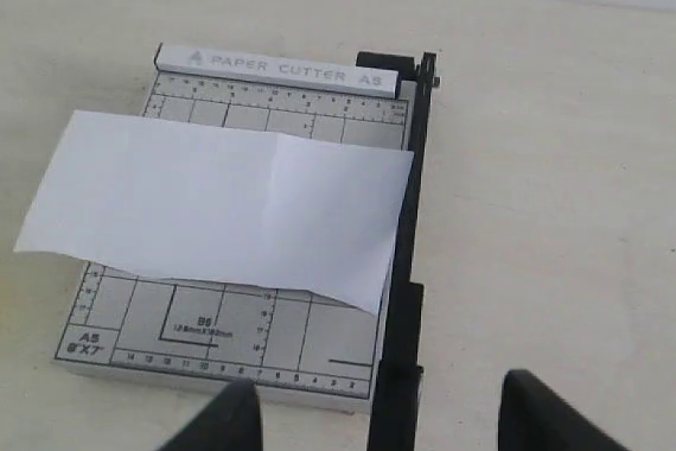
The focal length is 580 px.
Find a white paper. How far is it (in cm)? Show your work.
Location: (144, 196)
Edges: (44, 177), (393, 233)
Size in the image = √((393 - 44)² + (233 - 177)²) = 353 px
Physical size ≈ 21.7 cm
Distance = focal length × physical size / size in the image = 580 × 21.7 / 353 = 35.7 cm
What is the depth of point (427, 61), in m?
0.399
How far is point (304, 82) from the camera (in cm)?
38.8
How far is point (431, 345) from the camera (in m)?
0.357
